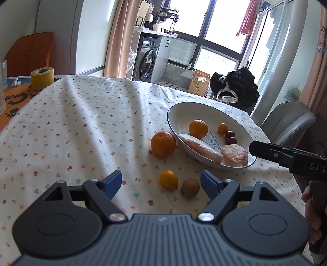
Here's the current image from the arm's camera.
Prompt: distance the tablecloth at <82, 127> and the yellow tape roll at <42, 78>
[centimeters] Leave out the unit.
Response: 26.0

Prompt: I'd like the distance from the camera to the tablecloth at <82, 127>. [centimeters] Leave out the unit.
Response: 24.1

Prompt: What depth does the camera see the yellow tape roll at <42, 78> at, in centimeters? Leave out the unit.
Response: 31.1

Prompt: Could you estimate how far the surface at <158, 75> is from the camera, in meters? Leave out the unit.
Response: 2.467

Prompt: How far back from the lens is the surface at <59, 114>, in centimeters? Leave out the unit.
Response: 26.3

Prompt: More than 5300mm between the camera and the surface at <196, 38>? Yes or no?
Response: no

